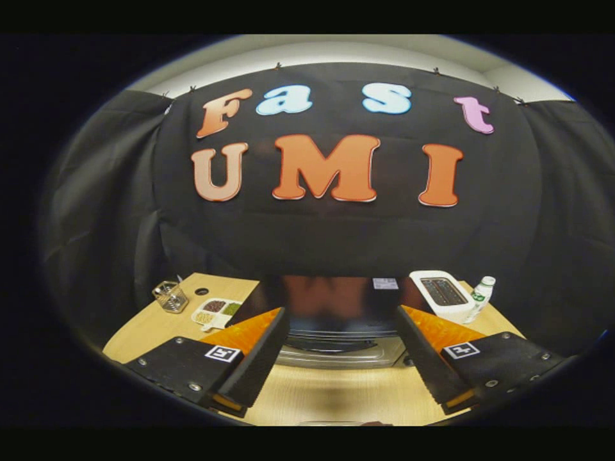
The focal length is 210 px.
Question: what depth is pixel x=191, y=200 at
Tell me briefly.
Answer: Maybe 94.2 centimeters.

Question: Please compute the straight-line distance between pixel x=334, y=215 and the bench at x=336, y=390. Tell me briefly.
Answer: Roughly 66.1 centimeters.

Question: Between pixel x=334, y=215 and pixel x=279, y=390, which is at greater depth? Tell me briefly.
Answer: Pixel x=334, y=215 is further.

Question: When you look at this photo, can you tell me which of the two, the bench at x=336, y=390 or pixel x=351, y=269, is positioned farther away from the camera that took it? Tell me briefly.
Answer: Looks like pixel x=351, y=269.

